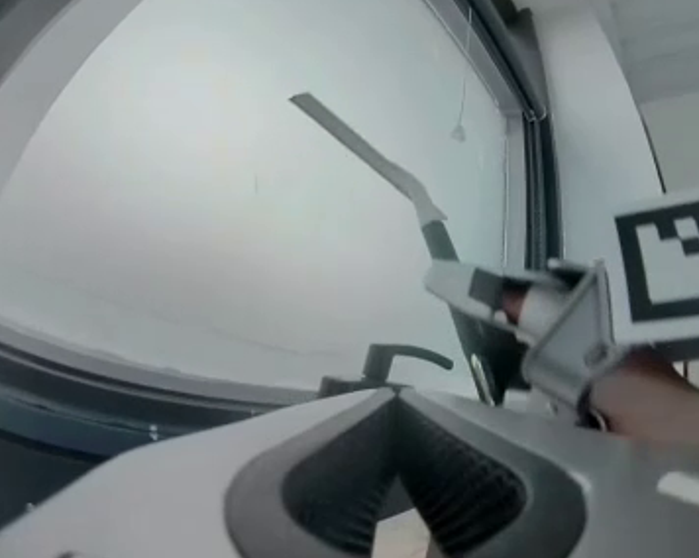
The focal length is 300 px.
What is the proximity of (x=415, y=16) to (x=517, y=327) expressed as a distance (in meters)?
0.609

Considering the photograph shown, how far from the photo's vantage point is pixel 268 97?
0.257m

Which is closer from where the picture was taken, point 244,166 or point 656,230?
point 656,230

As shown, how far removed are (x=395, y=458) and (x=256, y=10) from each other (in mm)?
392

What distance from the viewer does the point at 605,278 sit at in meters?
0.090

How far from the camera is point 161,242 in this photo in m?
0.203

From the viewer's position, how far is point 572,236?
567 millimetres

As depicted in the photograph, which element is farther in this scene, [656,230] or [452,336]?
[452,336]

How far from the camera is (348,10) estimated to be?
0.326 meters

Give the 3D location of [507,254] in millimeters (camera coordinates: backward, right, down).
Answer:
(-600, 351, -52)

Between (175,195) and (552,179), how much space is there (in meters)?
0.761

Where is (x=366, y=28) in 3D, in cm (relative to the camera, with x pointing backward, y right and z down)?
(-34.9, 1.2, -36.4)

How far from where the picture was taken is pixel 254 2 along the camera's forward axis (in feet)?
0.782

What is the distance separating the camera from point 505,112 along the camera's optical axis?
683 mm

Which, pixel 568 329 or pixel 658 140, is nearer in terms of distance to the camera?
pixel 568 329

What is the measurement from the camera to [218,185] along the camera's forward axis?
9.09 inches

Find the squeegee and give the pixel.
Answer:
(362, 152)

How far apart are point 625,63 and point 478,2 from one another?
1579 mm
